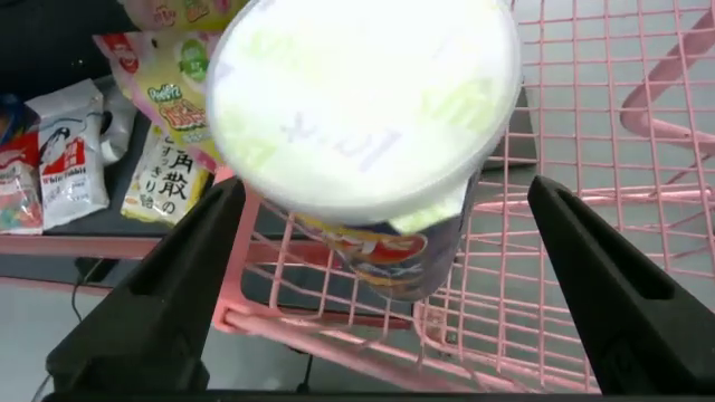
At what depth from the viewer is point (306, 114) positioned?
0.076 m

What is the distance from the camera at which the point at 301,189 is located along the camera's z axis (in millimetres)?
71

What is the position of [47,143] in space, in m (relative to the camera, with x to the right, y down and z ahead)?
(-0.491, -0.097, 0.585)

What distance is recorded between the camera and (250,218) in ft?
0.670

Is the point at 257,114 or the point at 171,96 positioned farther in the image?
the point at 171,96

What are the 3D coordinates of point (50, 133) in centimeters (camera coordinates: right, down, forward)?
(-48.7, -11.3, 58.6)

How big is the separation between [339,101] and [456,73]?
24 millimetres

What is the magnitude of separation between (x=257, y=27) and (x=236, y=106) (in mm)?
23

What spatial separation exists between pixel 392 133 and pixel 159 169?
511mm

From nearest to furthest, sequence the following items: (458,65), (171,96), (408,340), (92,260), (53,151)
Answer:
(458,65) < (171,96) < (53,151) < (408,340) < (92,260)

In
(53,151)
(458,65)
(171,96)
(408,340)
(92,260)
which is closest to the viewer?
(458,65)

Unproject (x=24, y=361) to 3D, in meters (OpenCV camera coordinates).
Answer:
(-1.019, 0.486, 1.137)

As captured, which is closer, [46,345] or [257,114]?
[257,114]

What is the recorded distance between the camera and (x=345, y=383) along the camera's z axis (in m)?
0.851

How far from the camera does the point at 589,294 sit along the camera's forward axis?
91 millimetres

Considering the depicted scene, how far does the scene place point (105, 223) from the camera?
538mm

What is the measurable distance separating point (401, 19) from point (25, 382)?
5.093ft

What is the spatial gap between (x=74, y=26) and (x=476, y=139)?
0.710 m

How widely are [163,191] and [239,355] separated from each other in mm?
612

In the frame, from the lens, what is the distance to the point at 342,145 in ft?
0.239

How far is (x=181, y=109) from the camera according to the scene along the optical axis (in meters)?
0.353

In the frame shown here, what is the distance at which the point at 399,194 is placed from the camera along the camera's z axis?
0.068 metres

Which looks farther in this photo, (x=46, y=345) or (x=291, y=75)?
(x=46, y=345)
